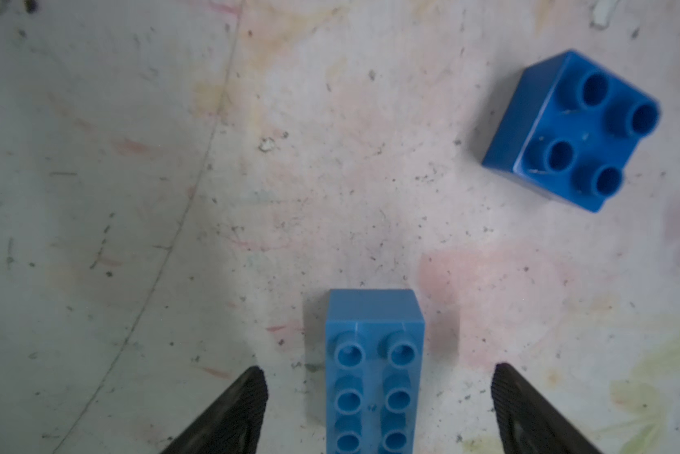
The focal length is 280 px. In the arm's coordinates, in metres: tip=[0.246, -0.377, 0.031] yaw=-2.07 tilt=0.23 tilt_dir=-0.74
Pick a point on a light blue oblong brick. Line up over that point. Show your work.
Light blue oblong brick: pixel (374, 390)
Where the gripper would land: (379, 381)
Gap right in the image ≈ -0.002 m
Gap up in the image ≈ 0.001 m
Image right, in the arm's axes = (cos(yaw), sin(yaw)) = (cos(-2.07), sin(-2.07)) = (-0.479, -0.878)
Image up, in the arm's axes = (-sin(yaw), cos(yaw)) = (0.878, -0.479)
Move = gap right × image right + gap up × image up = -0.002 × (-0.479, -0.878) + 0.001 × (0.878, -0.479) = (0.002, 0.001) m
Goal = tip + move = (0.246, -0.377) + (0.002, 0.001) = (0.248, -0.376) m
Distance to move = √(0.002² + 0.001²) = 0.002 m
Lined up before the move (within 0.02 m)? 0.002 < 0.02, so yes
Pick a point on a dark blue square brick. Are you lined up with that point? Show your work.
Dark blue square brick: pixel (574, 131)
Where the gripper would land: (379, 381)
Gap right in the image ≈ 0.054 m
Gap up in the image ≈ 0.077 m
Image right, in the arm's axes = (cos(yaw), sin(yaw)) = (cos(-2.07), sin(-2.07)) = (-0.479, -0.878)
Image up, in the arm's axes = (-sin(yaw), cos(yaw)) = (0.878, -0.479)
Move = gap right × image right + gap up × image up = 0.054 × (-0.479, -0.878) + 0.077 × (0.878, -0.479) = (0.042, -0.084) m
Goal = tip + move = (0.246, -0.377) + (0.042, -0.084) = (0.288, -0.461) m
Distance to move = √(0.042² + (-0.084)²) = 0.094 m
Lined up (within 0.02 m)? 0.094 ≥ 0.02, so no
